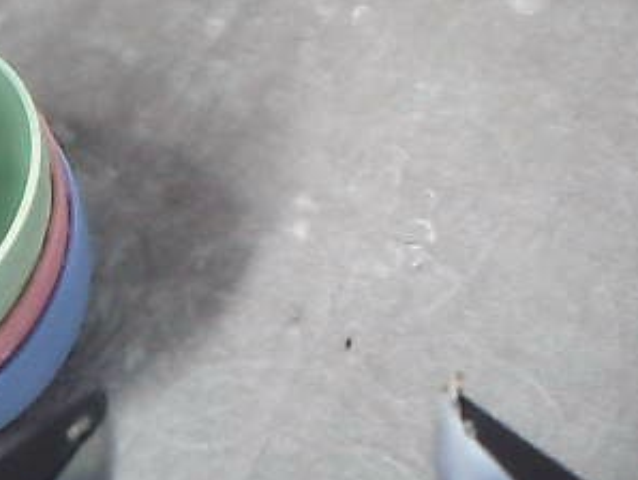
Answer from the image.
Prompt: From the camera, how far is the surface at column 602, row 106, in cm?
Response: ~41.5 centimeters

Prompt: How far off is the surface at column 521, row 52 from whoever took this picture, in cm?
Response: ~43.5 centimeters

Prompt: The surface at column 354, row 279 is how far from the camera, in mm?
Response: ~392 millimeters

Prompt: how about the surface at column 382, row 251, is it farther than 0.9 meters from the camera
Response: no

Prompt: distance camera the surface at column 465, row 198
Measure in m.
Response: ~0.403 meters

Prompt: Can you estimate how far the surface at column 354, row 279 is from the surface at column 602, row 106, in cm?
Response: ~13.1 centimeters

